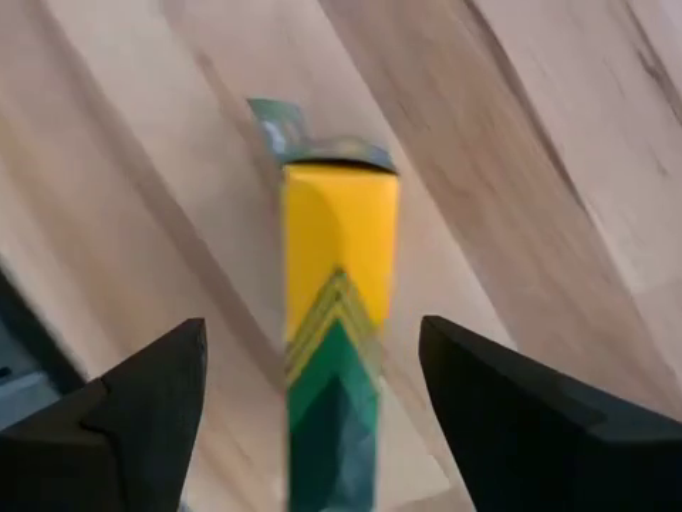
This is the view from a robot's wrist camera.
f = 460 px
What's the camera depth reading for the yellow-green block at (338, 270)? (in cm) No need to be exact.
11
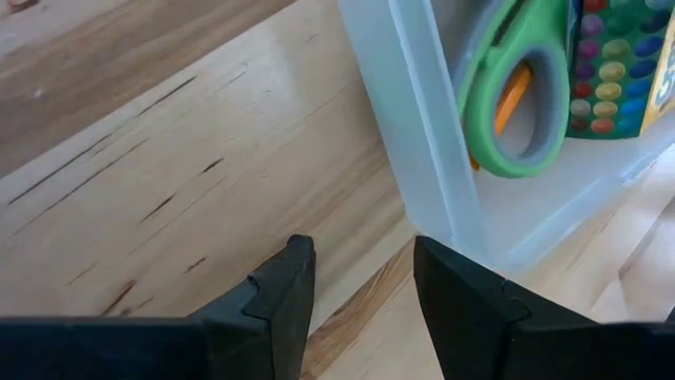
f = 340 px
What's the camera depth reading for the orange pencil at (512, 97)? (in cm) No need to be exact.
12
